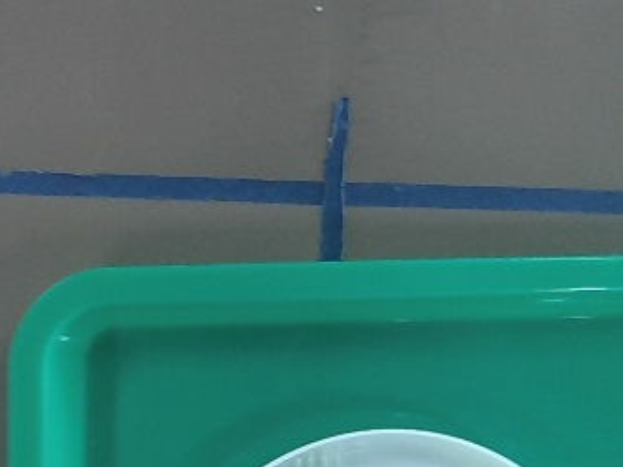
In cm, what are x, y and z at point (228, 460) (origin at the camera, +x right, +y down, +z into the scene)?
(-3.4, 9.2, 35.2)

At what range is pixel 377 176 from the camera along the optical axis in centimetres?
36.8

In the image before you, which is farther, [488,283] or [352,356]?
[352,356]

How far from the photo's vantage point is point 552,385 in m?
0.375

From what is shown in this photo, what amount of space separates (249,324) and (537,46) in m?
0.169

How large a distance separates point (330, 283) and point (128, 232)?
0.284ft

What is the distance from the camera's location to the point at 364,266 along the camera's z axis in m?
0.331

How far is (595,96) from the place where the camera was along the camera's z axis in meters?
0.384

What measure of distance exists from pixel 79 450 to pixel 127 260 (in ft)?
0.255

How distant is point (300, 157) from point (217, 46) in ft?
0.187

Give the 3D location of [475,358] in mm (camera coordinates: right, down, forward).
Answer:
(67, 52, 370)

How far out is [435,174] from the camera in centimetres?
37.2

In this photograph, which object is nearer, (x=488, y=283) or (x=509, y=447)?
(x=488, y=283)

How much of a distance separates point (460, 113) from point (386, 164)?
38 mm

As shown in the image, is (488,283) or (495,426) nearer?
(488,283)

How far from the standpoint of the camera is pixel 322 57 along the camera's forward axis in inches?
14.41

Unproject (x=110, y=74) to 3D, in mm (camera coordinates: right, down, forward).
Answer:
(-82, -65, 352)

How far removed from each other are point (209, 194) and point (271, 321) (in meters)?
0.058

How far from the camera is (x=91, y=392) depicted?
340mm

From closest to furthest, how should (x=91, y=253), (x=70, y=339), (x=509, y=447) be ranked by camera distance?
(x=70, y=339) < (x=91, y=253) < (x=509, y=447)

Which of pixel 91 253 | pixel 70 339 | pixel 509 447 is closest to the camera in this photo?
pixel 70 339

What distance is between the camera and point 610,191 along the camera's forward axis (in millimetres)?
383

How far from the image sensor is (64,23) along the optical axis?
13.77 inches
